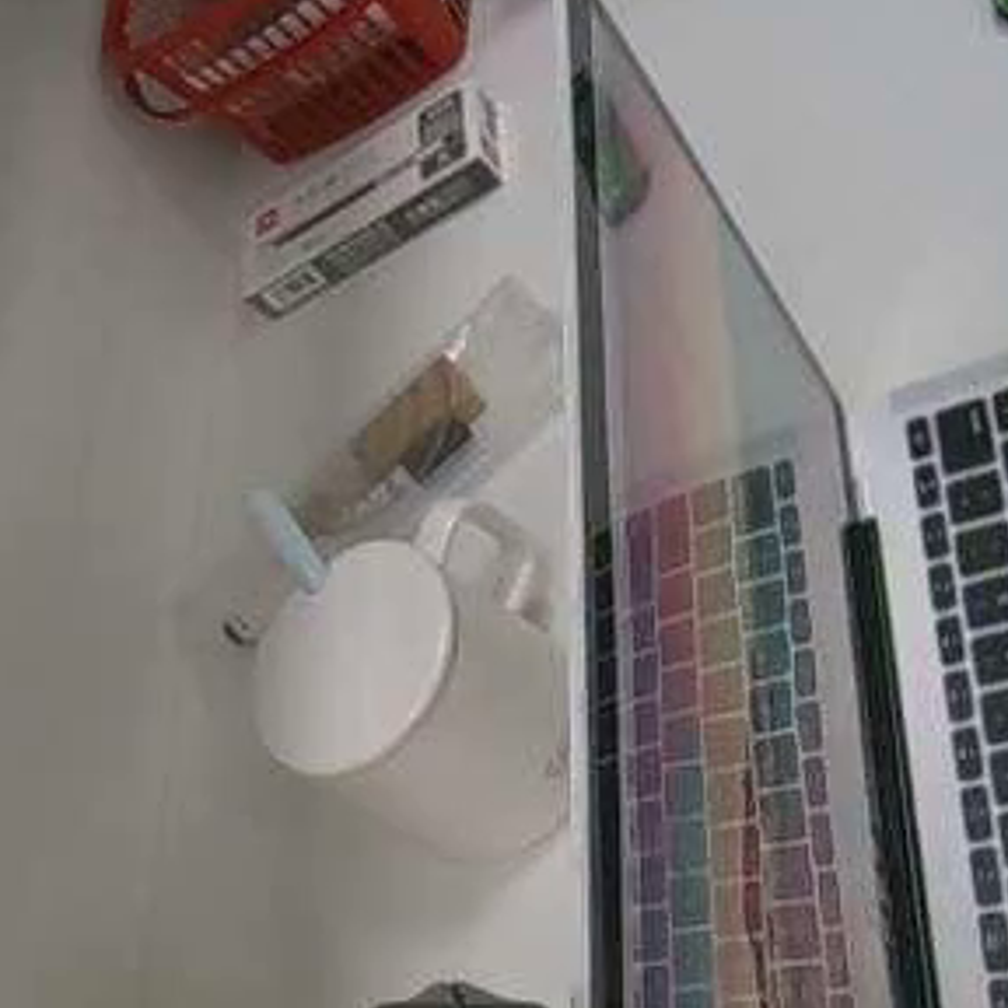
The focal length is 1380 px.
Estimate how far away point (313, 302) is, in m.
0.69
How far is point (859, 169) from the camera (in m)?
0.51
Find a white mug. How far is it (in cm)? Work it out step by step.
Pixel: (407, 673)
Endpoints: (411, 544), (411, 834)
Size in pixels = 834 - 544 = 290 px
Physical size ≈ 9.5 cm
Depth = focal length × physical size / size in pixels = 1380 × 9.5 / 290 = 45.2 cm
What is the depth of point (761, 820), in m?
0.30
